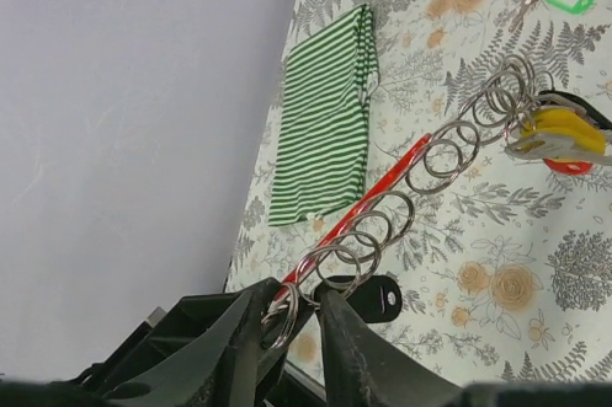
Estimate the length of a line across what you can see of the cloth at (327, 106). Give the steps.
Physical size ~ 27.4 cm
Endpoints: (315, 214), (338, 18)
Size in pixels = sqrt((338 - 315)**2 + (214 - 18)**2) = 197 px
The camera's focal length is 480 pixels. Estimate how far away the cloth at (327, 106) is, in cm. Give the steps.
Distance = focal length * physical size / size in pixels = 480 * 27.4 / 197 = 66.8 cm
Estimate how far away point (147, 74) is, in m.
0.764
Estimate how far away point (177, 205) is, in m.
0.835
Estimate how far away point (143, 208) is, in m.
0.804
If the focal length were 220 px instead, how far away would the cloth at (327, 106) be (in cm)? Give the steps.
Distance = focal length * physical size / size in pixels = 220 * 27.4 / 197 = 30.6 cm
